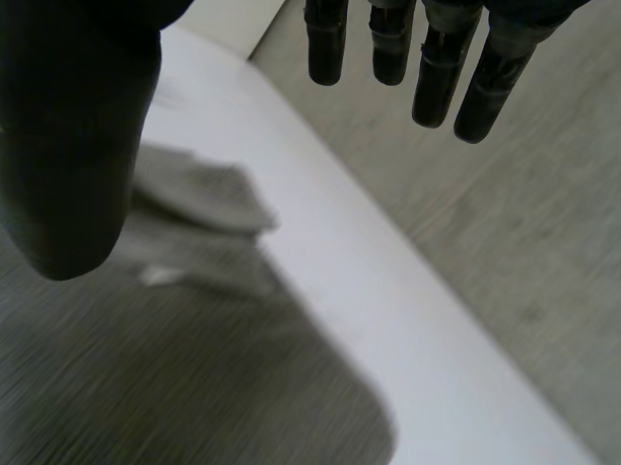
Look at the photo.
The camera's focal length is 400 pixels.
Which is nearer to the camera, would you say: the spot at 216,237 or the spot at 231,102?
The spot at 216,237
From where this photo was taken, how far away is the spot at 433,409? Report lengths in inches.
Around 19.9 inches
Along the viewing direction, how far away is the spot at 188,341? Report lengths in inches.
Around 15.5 inches
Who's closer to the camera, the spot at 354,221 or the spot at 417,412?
The spot at 417,412
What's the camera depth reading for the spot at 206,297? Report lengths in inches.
Around 17.1 inches
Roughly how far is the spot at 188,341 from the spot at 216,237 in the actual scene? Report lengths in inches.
Around 5.5 inches
